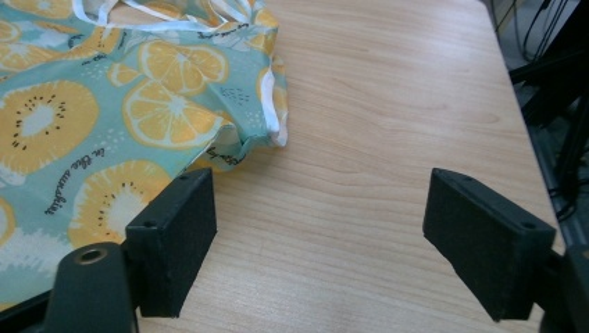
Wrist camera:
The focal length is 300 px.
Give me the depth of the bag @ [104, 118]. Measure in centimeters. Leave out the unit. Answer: 16.4
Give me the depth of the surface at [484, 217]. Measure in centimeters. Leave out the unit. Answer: 7.4
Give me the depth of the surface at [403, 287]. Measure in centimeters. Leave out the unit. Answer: 15.8
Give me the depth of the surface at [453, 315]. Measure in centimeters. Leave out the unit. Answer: 15.1
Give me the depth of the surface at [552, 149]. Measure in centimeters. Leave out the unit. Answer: 112.4
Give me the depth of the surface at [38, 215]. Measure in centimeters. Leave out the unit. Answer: 14.9
